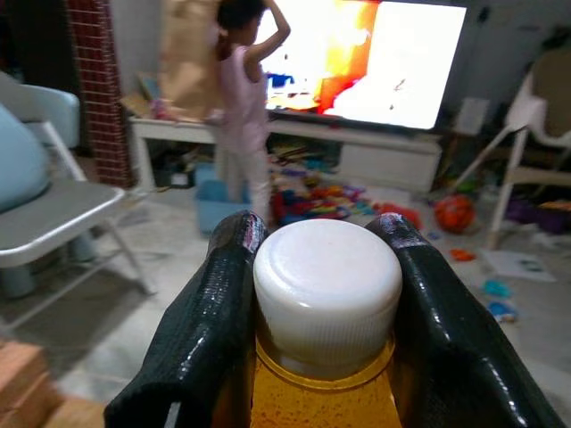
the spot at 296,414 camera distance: 0.071 metres
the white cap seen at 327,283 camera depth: 0.064 metres
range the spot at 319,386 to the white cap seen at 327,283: 0.022 metres
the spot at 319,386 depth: 0.069 metres
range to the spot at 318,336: 0.062 metres
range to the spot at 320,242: 0.073 metres
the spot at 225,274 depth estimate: 0.063 metres
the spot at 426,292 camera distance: 0.060 metres
